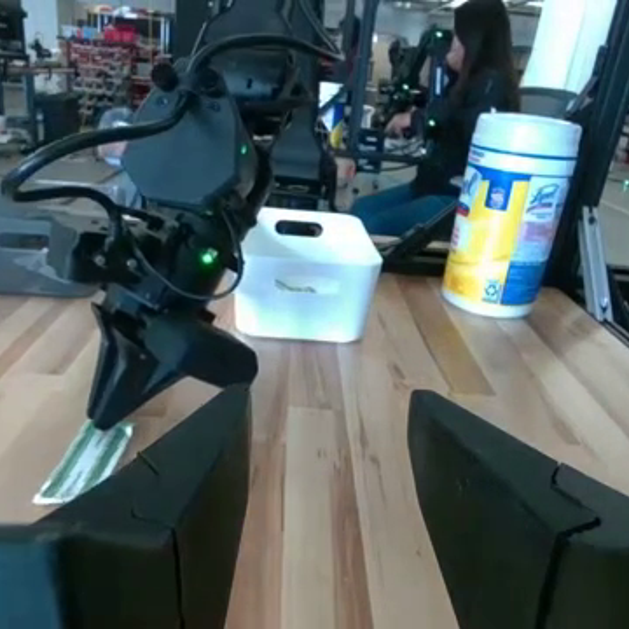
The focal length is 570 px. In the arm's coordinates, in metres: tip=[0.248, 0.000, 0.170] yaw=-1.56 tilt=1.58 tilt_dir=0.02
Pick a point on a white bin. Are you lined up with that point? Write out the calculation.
White bin: at (311, 273)
Where the gripper would land if it went straight down: below the picture
Error right in the picture ≈ 0.012 m
Error up in the picture ≈ 0.401 m
Picture right, in the arm's axes = (cos(yaw), sin(yaw)) = (cos(-1.56), sin(-1.56)) = (0.011, -1.000)
Picture up, in the arm's axes = (-sin(yaw), cos(yaw)) = (1.000, 0.011)
Move = error right × picture right + error up × picture up = 0.012 × (0.011, -1.000) + 0.401 × (1.000, 0.011) = (0.401, -0.008) m
New position = tip + move = (0.248, 0.000) + (0.401, -0.008) = (0.649, -0.008) m
Distance to move = √(0.401² + (-0.008)²) = 0.401 m
Lined up (within 0.02 m)? 0.401 ≥ 0.02, so no
